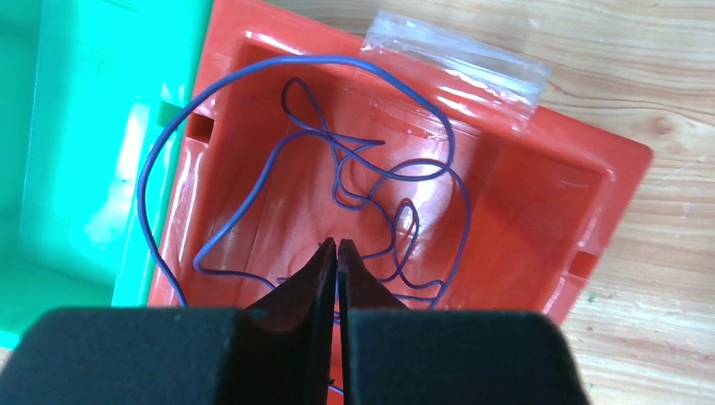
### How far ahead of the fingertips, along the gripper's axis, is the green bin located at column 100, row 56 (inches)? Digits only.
3.0

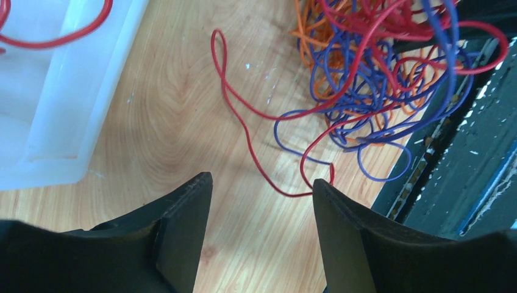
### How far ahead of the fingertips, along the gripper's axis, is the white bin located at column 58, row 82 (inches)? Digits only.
0.4

